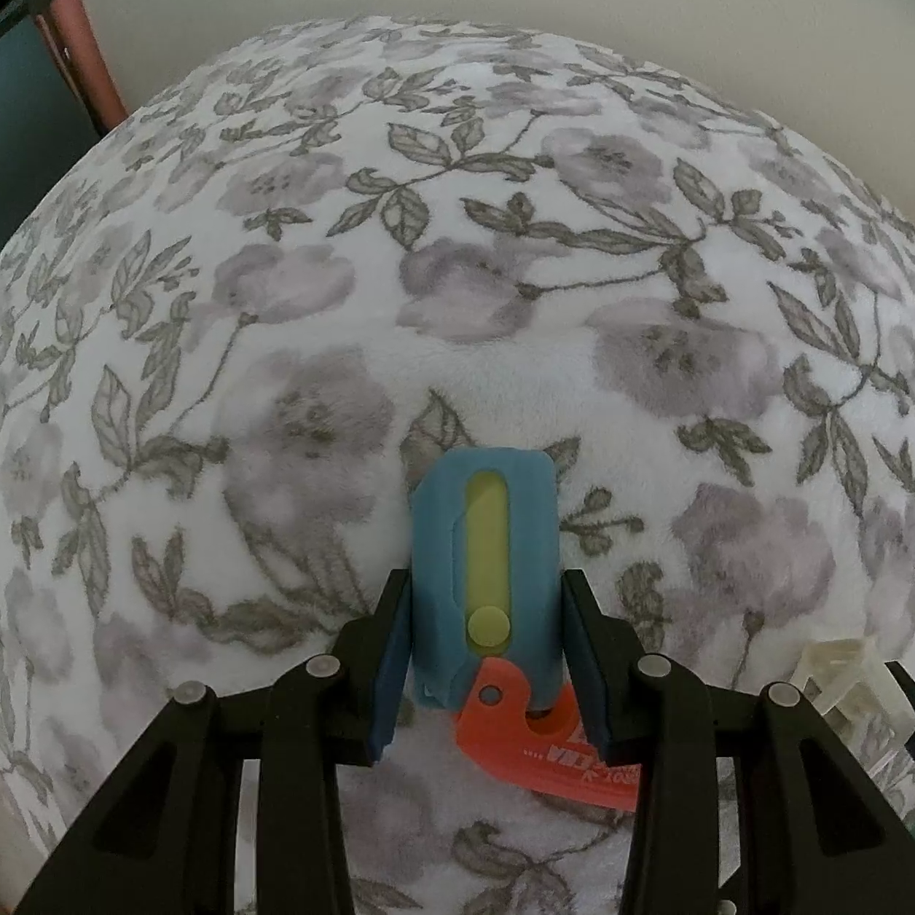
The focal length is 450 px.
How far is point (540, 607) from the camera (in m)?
0.106
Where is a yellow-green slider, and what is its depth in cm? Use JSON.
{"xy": [483, 580], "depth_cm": 10.8}
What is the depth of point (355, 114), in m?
0.197
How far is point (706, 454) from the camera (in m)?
0.134
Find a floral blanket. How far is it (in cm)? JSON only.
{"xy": [485, 275], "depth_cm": 15.4}
